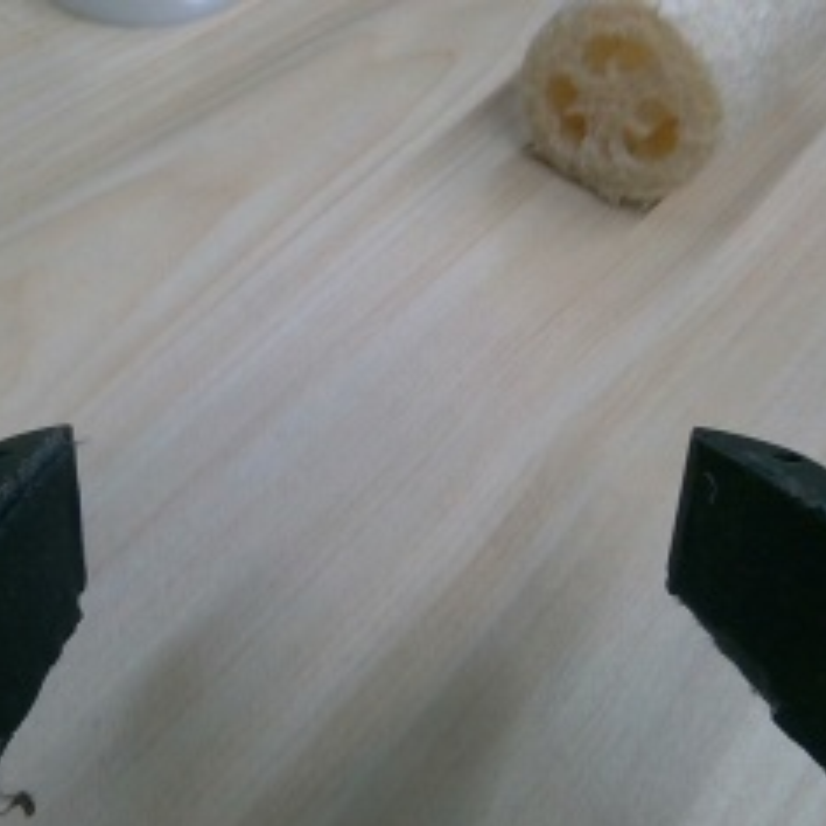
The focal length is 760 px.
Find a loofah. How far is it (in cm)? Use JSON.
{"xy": [649, 78], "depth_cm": 15.2}
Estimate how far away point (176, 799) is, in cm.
11.4
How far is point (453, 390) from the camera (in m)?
0.153
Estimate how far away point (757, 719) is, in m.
0.123
